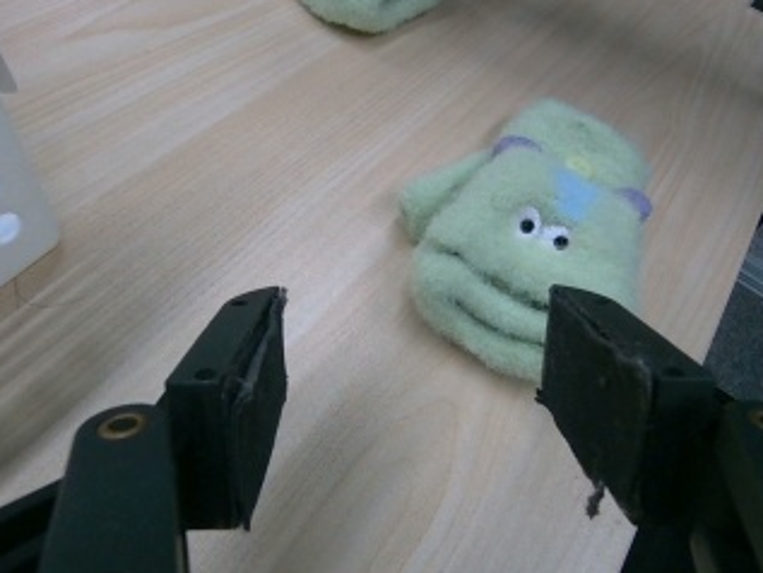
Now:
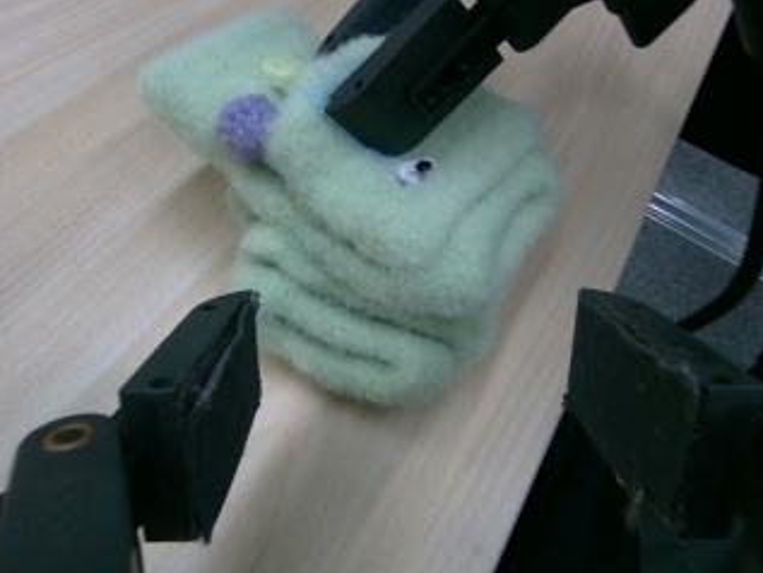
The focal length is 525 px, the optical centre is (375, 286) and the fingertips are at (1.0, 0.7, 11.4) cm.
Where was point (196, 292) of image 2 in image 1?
[370, 276]
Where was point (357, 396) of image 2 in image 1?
[518, 374]
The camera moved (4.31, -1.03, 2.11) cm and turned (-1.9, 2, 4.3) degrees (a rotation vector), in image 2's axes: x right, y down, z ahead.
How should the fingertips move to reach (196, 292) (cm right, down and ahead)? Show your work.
Same point in image 1: (370, 276)
Lens distortion: small
Corrected for the turn = (370, 276) rotated by (1.9, -2, -4.3) degrees = (350, 260)
Shift in x = 350 - 196 = 154 px
Pixels from centre = 350 - 375 = -25 px
Depth = (focal length * move right - pixels from centre * move ahead) / shift = (525 * 4.31 - (-25) * 2.11) / 154 = (2262.75 - (-52.75)) / 154 = 2315.5 / 154 = 15.0 cm
Right of the camera = (x - centre x) * depth / focal length = (196 - 375) * 15.0 / 525 = -5.1 cm
Down from the camera = (y - centre y) * depth / focal length = (292 - 286) * 15.0 / 525 = 0.2 cm
Offset = (right, down, depth) - fingertips = (-5.1, 0.2, 15.0) - (1.0, 0.7, 11.4) = (-6.1, -0.5, 3.6) cm
Between the fingers? no
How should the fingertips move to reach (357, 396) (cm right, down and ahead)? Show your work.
Same point in image 1: (518, 374)
Lens distortion: small
Corrected for the turn = (518, 374) rotated by (1.9, -2, -4.3) degrees = (503, 345)
Shift in x = 503 - 357 = 146 px
Pixels from centre = 503 - 375 = 128 px
Depth = (focal length * move right - pixels from centre * move ahead) / shift = (525 * 4.31 - 128 * 2.11) / 146 = (2262.75 - 270.08) / 146 = 1992.67 / 146 = 13.6 cm
Right of the camera = (x - centre x) * depth / focal length = (357 - 375) * 13.6 / 525 = -0.5 cm
Down from the camera = (y - centre y) * depth / focal length = (396 - 286) * 13.6 / 525 = 2.8 cm
Offset = (right, down, depth) - fingertips = (-0.5, 2.8, 13.6) - (1.0, 0.7, 11.4) = (-1.5, 2.1, 2.2) cm
Between the fingers? no
